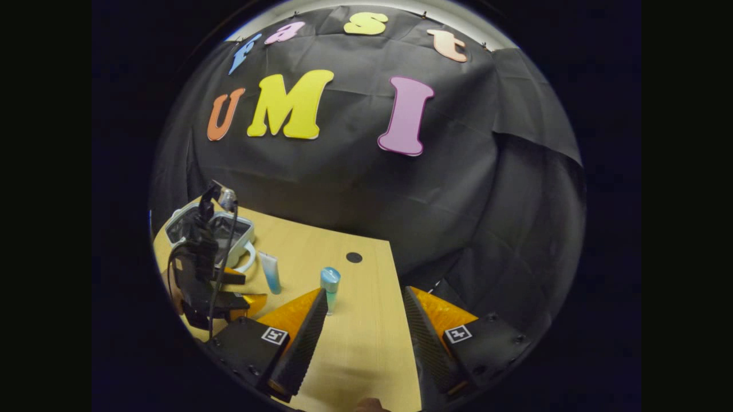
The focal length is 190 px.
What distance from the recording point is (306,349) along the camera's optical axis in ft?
0.25

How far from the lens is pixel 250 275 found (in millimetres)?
441

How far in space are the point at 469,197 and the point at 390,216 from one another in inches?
14.40

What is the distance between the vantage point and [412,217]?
757mm

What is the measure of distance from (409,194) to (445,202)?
0.544 ft

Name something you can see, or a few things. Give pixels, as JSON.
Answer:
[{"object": "bottle", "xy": [330, 289]}]

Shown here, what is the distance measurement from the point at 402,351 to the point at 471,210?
718 mm

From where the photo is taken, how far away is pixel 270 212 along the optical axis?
29.92 inches

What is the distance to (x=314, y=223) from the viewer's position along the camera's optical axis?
777mm

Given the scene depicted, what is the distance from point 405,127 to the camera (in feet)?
1.86

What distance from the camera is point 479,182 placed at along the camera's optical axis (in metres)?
0.69

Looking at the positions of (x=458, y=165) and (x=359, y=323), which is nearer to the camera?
(x=359, y=323)

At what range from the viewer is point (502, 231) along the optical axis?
64.5cm

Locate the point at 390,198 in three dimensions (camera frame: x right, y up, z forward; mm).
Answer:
(108, 109, 716)

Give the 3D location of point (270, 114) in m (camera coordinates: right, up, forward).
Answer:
(-0.362, 0.483, 0.549)

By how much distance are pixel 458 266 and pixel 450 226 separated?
0.28 m

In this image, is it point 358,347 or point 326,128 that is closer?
point 358,347
